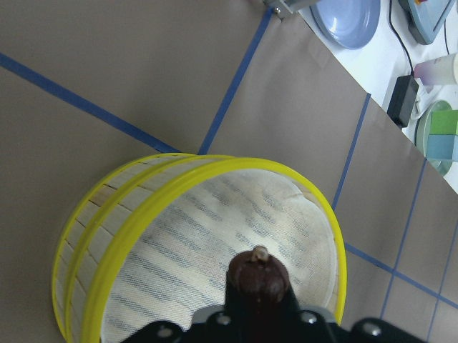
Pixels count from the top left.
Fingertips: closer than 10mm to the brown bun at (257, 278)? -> No
